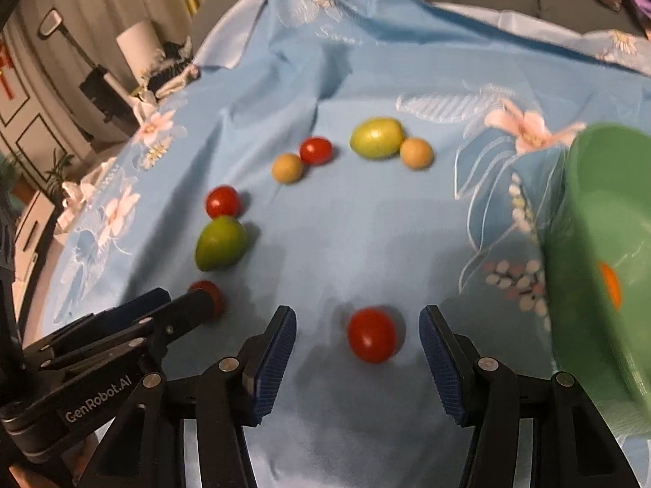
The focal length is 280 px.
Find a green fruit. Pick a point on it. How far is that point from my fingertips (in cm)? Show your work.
Where the fingertips would meet: at (360, 316), depth ≈ 12.9 cm
Green fruit: at (378, 137), depth ≈ 20.9 cm
Ahead = object depth - fingertip depth = 20.9 - 12.9 = 8.0 cm
Right of the fingertips ≈ 1.4 cm
Down from the fingertips ≈ -11.7 cm
Distance = √(ahead² + right² + down²) = √(8.0² + 1.4² + (-11.7)²) = 14.2 cm
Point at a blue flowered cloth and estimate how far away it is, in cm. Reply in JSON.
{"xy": [308, 56], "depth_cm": 30.5}
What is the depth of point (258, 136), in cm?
24.2
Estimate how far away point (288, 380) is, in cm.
13.9
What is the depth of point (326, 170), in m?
0.231
